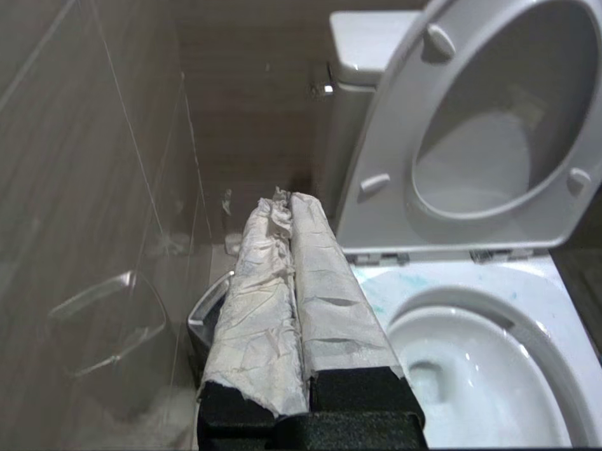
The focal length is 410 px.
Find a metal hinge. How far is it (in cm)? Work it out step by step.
Location: (482, 256)
Edges: (470, 256), (532, 255)
Size in pixels = √((532 − 470)² + (256 − 255)²) = 62 px
Actual size ≈ 10.9 cm
Depth = focal length × actual size ÷ size in pixels = 410 × 10.9 ÷ 62 = 72.1 cm
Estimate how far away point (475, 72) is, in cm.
51.4
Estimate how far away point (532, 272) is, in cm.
72.2
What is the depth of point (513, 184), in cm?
64.1
